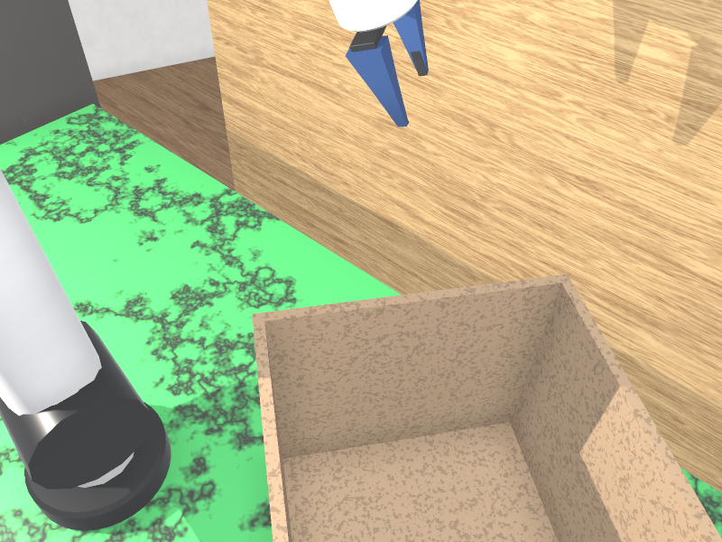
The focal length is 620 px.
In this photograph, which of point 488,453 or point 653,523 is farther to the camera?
point 488,453

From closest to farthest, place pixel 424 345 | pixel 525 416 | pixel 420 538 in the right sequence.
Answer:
1. pixel 424 345
2. pixel 420 538
3. pixel 525 416

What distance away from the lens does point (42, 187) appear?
92.7 centimetres

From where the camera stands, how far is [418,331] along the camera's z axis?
52.2cm

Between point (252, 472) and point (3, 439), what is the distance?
0.261 meters

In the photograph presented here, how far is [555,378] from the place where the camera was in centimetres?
54.3

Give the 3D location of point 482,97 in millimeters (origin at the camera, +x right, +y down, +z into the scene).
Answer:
(176, -251, 902)

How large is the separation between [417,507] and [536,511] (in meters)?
0.114

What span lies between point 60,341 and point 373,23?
343 millimetres

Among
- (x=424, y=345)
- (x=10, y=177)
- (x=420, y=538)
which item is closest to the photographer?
(x=424, y=345)

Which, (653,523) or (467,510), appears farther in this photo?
(467,510)

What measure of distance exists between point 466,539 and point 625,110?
21.28 inches

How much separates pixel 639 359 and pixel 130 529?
769mm

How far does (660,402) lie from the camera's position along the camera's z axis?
0.998 metres

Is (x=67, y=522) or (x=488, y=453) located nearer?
(x=67, y=522)

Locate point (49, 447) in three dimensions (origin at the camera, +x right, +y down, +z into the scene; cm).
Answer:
(-23.8, 13.5, 47.6)

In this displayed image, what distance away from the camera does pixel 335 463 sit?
628 millimetres

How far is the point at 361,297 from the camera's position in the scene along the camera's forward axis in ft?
2.590

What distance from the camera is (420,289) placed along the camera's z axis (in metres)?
1.252

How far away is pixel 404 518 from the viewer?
0.590m

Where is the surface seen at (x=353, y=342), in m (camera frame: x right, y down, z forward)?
(-0.006, 0.059, 0.515)

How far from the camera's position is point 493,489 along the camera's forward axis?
61.3 centimetres

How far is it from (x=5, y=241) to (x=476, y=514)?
465 mm
